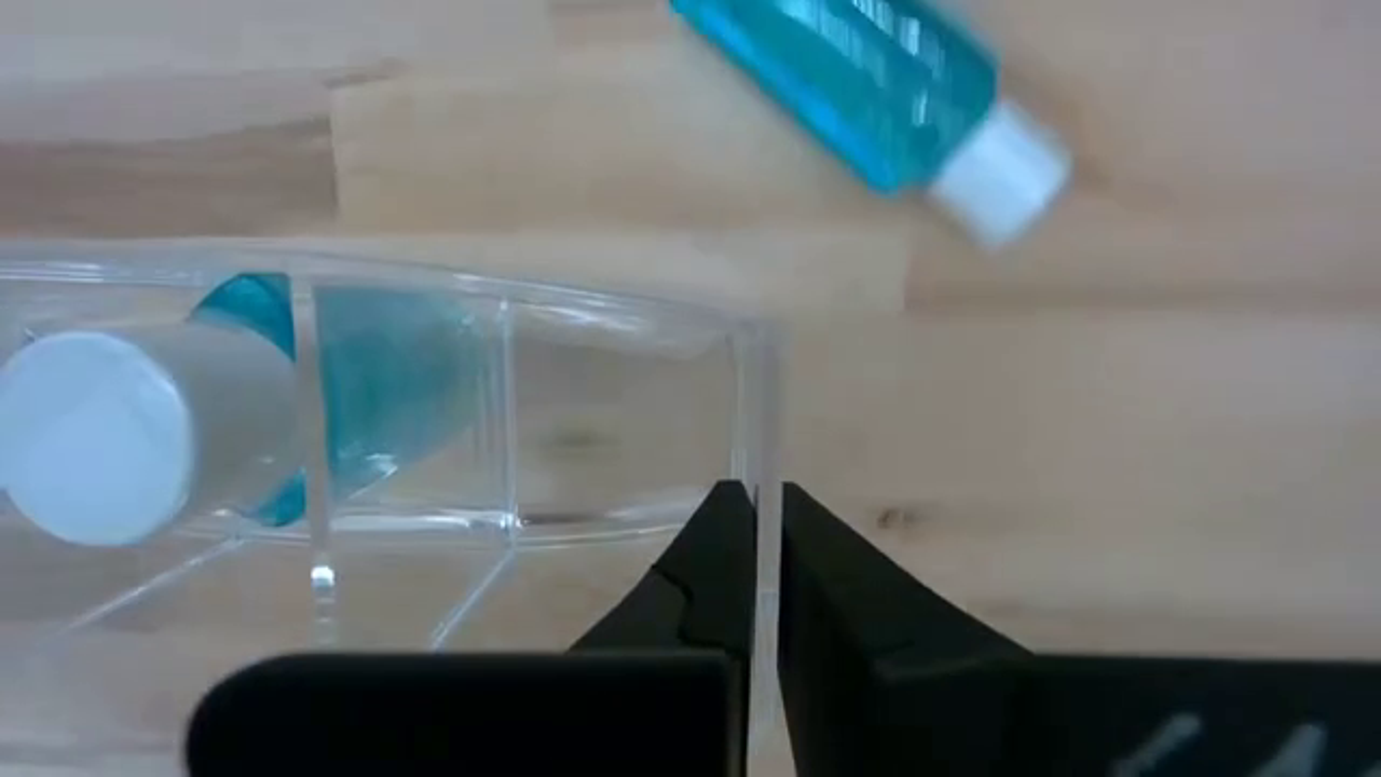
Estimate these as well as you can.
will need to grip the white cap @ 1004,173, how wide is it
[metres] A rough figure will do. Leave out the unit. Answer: 0.02
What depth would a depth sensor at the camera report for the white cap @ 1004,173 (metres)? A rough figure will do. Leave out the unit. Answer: 0.14
